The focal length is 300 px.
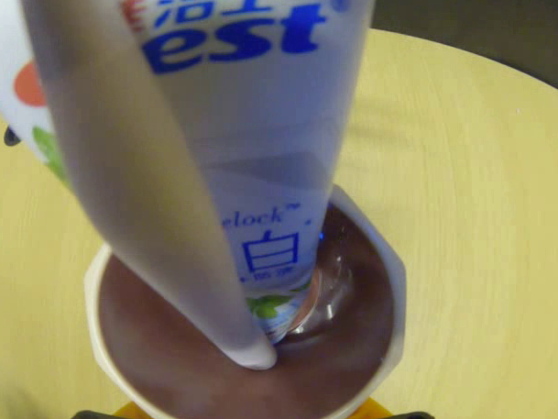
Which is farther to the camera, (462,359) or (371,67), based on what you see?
(371,67)

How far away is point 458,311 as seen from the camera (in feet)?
0.586

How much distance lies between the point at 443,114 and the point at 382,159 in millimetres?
87

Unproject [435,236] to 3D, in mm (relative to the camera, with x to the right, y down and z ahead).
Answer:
(113, 18, 196)

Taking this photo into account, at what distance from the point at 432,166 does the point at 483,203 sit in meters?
0.054

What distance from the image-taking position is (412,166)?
0.212 metres

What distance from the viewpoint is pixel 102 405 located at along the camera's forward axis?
6.66 inches

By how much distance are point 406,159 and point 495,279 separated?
4.92 inches

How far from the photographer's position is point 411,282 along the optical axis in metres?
0.187

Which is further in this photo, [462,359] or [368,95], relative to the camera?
[368,95]

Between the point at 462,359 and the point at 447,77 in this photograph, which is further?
the point at 447,77

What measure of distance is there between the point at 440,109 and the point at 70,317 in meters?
0.376

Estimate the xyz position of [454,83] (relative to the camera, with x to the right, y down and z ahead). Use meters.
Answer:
(0.173, -0.145, 0.237)

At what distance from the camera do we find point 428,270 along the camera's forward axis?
0.188m

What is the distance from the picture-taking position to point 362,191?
0.682 feet

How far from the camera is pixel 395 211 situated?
7.96 inches

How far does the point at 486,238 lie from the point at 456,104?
0.139 m

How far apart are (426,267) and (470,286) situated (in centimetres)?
4.3

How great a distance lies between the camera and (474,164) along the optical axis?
212mm

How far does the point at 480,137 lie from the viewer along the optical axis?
21.9cm

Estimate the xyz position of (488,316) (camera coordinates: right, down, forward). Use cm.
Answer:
(16.4, 8.3, 17.6)
